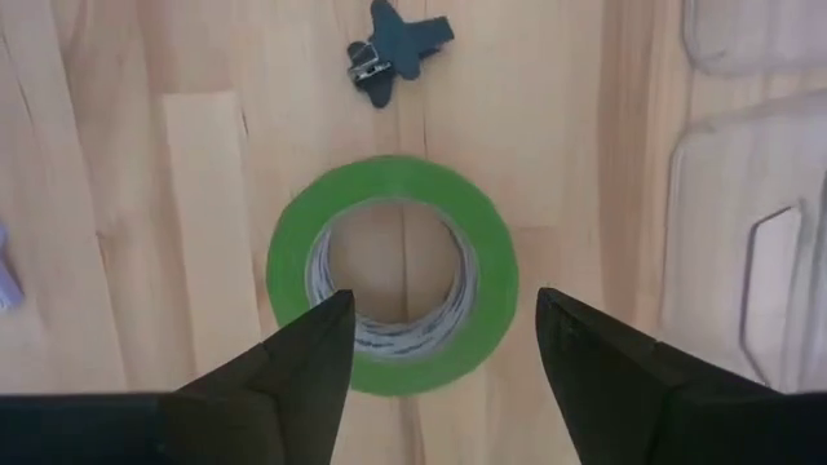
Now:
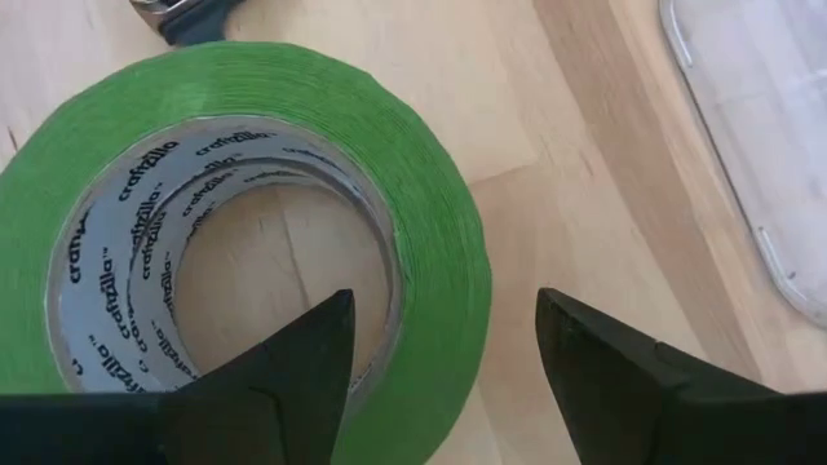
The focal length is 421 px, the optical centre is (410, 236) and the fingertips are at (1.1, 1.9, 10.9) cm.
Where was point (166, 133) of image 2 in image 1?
[377, 203]
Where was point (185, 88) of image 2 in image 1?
[393, 183]
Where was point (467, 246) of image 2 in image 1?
[509, 282]
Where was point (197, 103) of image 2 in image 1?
[397, 192]
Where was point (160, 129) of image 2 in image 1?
[376, 197]
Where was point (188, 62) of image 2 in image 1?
[395, 167]
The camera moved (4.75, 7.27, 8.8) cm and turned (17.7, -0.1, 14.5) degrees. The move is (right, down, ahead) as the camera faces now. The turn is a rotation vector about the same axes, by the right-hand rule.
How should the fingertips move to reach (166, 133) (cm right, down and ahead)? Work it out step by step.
Match in image 1: (377, 203)
Lens distortion: small
With the camera's turn undone = (377, 203) rotated by (-17.7, 0.1, -14.5) degrees = (386, 343)
Parallax in x = 386 − 166 = 220 px
Pixels from centre = 386 − 410 = -24 px
Depth = (focal length × move right − pixels from centre × move ahead) ÷ parallax = (421 × 4.75 − (-24) × 8.8) ÷ 220 = (1999.75 − (-211.2)) ÷ 220 = 2210.95 ÷ 220 = 10.0 cm
Right of the camera = (x − centre x) × depth ÷ focal length = (166 − 410) × 10.0 ÷ 421 = -5.8 cm
Down from the camera = (y − centre y) × depth ÷ focal length = (133 − 236) × 10.0 ÷ 421 = -2.4 cm
Offset = (right, down, depth) − fingertips = (-5.8, -2.4, 10.0) − (1.1, 1.9, 10.9) = (-6.9, -4.3, -0.9) cm
Between the fingers? no
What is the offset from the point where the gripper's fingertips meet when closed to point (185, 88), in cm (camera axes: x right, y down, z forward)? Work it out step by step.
Match in image 1: (393, 183)
Lens distortion: small
With the camera's turn undone = (393, 183) rotated by (-17.7, 0.1, -14.5) degrees = (397, 319)
Parallax in y = 319 − 88 = 231 px
Pixels from centre = 319 − 236 = 83 px
Depth = (focal length × move down − pixels from centre × move ahead) ÷ parallax = (421 × 7.27 − 83 × 8.8) ÷ 231 = (3060.67 − 730.4) ÷ 231 = 2330.27 ÷ 231 = 10.1 cm
Right of the camera = (x − centre x) × depth ÷ focal length = (185 − 410) × 10.1 ÷ 421 = -5.4 cm
Down from the camera = (y − centre y) × depth ÷ focal length = (88 − 236) × 10.1 ÷ 421 = -3.6 cm
Offset = (right, down, depth) − fingertips = (-5.4, -3.6, 10.1) − (1.1, 1.9, 10.9) = (-6.5, -5.5, -0.8) cm
Between the fingers? no
